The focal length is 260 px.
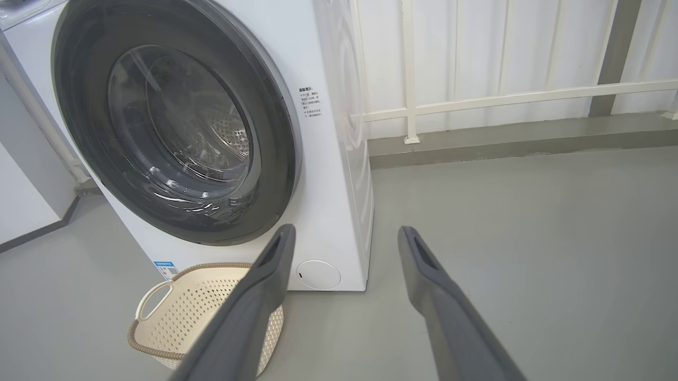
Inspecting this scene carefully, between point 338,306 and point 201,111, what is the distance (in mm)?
522

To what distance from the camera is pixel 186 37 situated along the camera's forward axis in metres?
0.372

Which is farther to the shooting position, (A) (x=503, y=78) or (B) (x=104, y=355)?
(A) (x=503, y=78)

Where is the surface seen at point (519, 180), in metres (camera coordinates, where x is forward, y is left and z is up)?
(0.951, -0.668, 0.038)

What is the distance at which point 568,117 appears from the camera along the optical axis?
1182mm

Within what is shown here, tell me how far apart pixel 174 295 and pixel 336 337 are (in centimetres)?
39.6

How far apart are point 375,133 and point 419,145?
0.726ft

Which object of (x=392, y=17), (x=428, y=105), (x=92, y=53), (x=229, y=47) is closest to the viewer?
(x=229, y=47)

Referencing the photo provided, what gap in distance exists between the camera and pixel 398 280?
653mm

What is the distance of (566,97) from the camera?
3.557 feet

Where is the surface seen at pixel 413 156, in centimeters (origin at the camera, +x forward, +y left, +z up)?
(119.8, -34.4, 15.6)

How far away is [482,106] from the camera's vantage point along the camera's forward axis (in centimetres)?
114.9

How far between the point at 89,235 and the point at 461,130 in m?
1.842

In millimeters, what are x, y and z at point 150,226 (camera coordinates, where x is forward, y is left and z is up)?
(625, 462, -88)

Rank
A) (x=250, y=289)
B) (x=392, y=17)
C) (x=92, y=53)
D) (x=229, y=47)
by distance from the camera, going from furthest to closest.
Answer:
(x=392, y=17), (x=92, y=53), (x=229, y=47), (x=250, y=289)

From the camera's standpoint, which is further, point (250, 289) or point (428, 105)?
point (428, 105)

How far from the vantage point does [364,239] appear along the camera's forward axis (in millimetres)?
644

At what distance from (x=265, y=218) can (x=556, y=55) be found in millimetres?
1302

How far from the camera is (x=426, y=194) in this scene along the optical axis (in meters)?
0.989

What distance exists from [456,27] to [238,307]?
1295 mm

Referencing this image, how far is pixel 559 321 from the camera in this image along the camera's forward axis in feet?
1.595

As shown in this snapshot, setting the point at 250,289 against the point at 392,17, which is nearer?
the point at 250,289

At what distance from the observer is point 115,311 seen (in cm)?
73.5
